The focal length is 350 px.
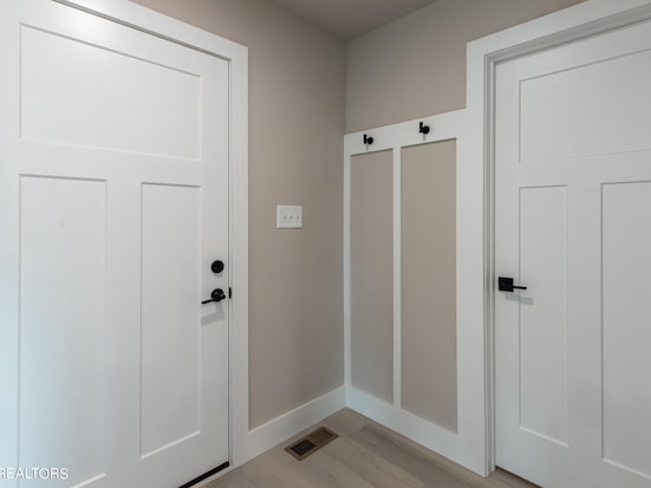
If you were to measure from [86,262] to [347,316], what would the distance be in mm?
1575

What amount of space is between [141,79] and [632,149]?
2.10m

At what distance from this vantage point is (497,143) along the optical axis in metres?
1.76

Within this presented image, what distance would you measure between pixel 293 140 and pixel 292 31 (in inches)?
25.3

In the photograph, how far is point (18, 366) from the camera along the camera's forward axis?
4.26 feet

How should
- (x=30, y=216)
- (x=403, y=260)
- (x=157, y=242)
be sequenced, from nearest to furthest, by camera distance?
1. (x=30, y=216)
2. (x=157, y=242)
3. (x=403, y=260)

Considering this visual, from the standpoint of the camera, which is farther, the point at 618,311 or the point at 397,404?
the point at 397,404

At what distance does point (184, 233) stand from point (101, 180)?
1.30 ft

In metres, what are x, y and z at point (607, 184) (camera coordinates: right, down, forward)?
(1.22, -0.25, 1.44)

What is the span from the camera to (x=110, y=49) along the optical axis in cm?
145

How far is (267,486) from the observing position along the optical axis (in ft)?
5.58

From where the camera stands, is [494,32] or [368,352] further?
[368,352]

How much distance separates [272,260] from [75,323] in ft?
3.10

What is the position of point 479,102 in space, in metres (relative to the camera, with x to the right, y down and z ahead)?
(0.78, -0.72, 1.73)

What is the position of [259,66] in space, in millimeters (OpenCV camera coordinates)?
(-361, -978, 1929)

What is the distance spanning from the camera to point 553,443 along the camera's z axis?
5.25 feet

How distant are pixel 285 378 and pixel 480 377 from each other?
3.62 ft

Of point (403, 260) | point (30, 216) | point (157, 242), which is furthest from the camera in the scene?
point (403, 260)

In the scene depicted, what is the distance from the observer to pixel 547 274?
1618 millimetres

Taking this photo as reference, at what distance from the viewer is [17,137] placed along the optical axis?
1.29 meters

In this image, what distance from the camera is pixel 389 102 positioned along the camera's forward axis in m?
2.16

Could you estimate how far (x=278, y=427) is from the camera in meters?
2.03
